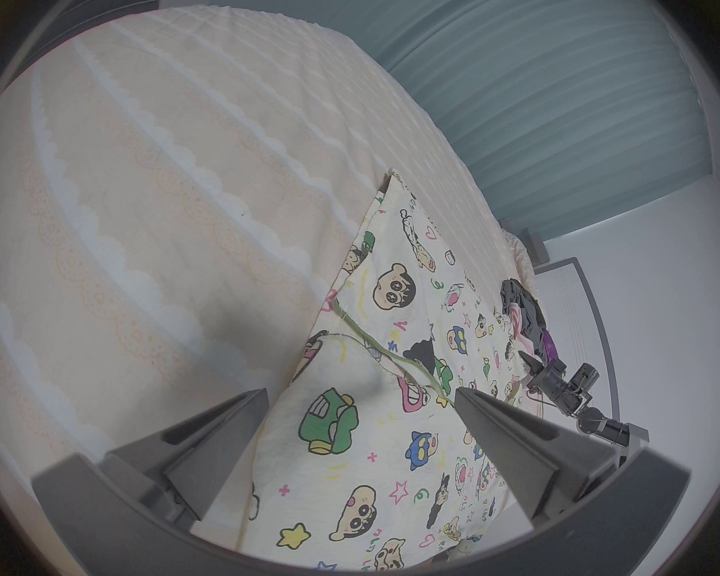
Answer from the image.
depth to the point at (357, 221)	19.8 cm
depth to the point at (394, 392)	14.3 cm
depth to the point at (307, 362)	10.8 cm
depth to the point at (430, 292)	24.8 cm
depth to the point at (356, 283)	16.1 cm
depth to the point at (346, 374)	12.4 cm
